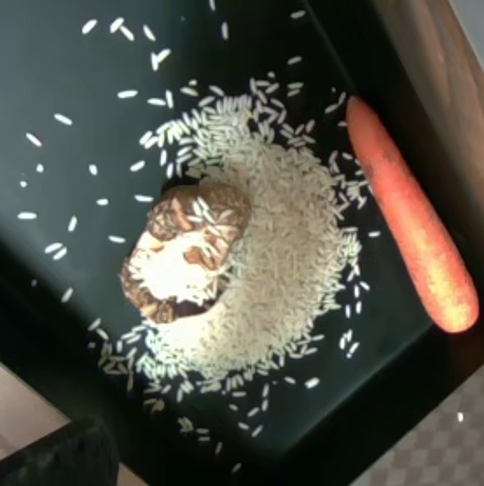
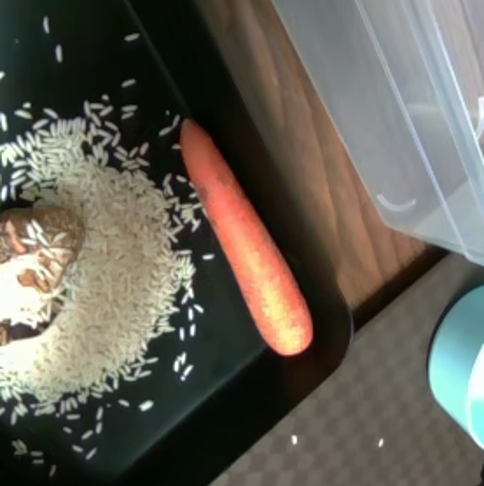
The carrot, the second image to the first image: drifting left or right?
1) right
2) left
1
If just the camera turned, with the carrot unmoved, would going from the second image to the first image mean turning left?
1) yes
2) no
1
